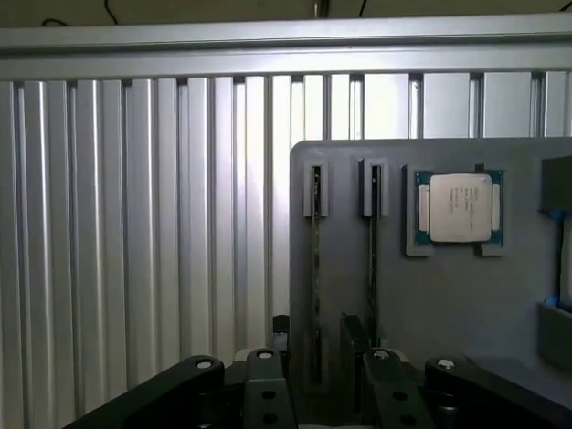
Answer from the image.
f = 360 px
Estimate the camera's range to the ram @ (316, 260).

The ram @ (316, 260) has a depth from the camera of 23.3 cm.

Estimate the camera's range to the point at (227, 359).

The point at (227, 359) has a depth from the camera of 25.2 cm.

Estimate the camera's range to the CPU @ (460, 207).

The CPU @ (460, 207) has a depth from the camera of 22.0 cm.

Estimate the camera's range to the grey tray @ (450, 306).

The grey tray @ (450, 306) has a depth from the camera of 23.5 cm.

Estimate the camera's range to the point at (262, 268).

The point at (262, 268) has a depth from the camera of 24.9 cm.

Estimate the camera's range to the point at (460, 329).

The point at (460, 329) has a depth from the camera of 23.5 cm.

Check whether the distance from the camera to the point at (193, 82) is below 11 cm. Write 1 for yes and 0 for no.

0

